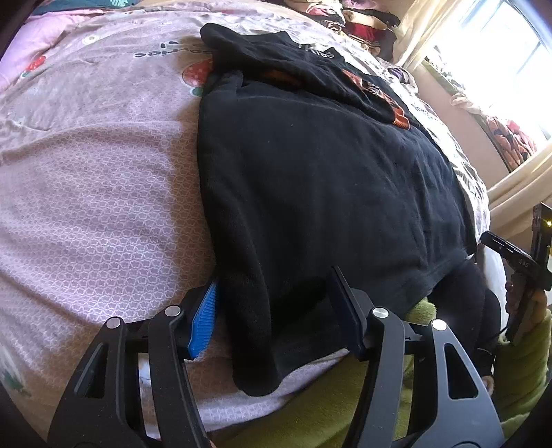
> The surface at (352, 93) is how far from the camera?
It's about 9.1in away.
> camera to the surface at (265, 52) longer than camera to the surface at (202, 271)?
yes
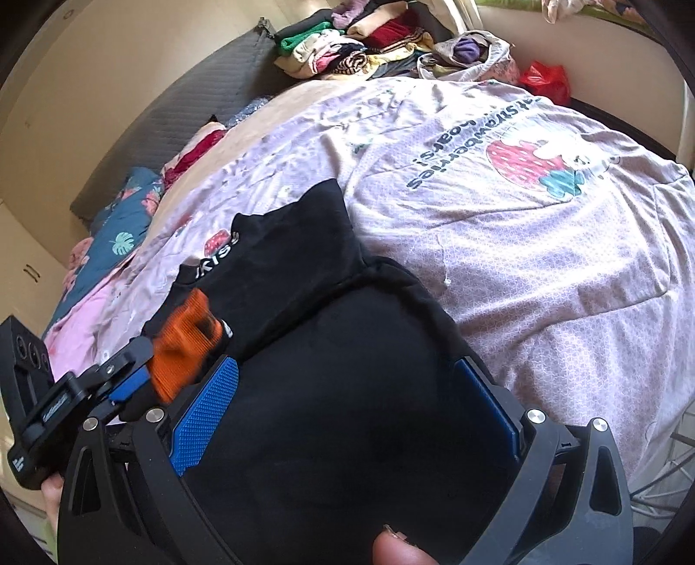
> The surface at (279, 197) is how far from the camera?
It's about 15.3in away.
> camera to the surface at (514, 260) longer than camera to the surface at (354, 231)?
no
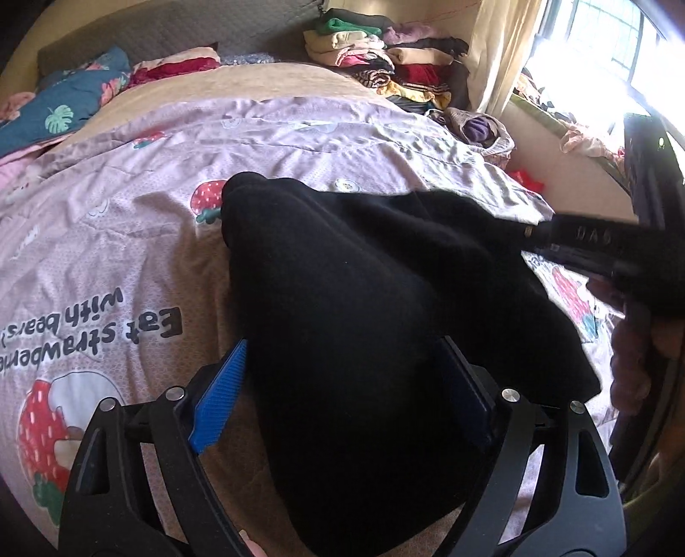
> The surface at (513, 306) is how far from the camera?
It's about 5.2in away.
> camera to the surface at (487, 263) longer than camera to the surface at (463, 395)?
yes
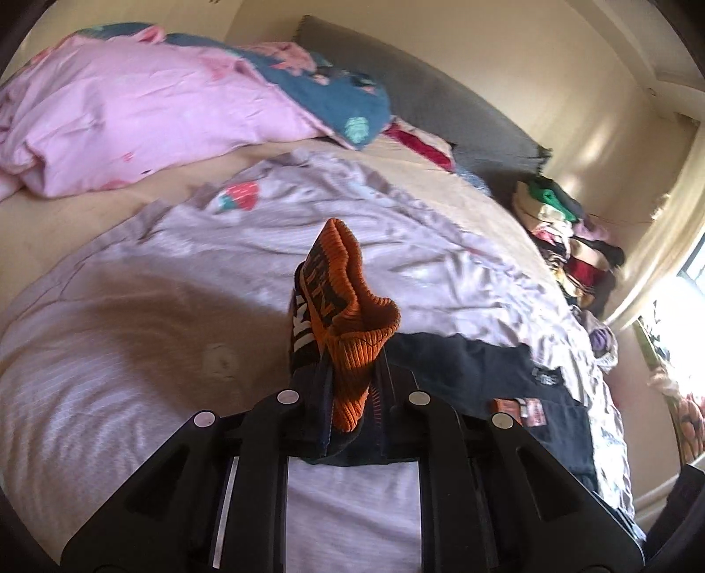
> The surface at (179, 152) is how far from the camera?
It's about 13.3in away.
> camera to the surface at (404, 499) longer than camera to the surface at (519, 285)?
no
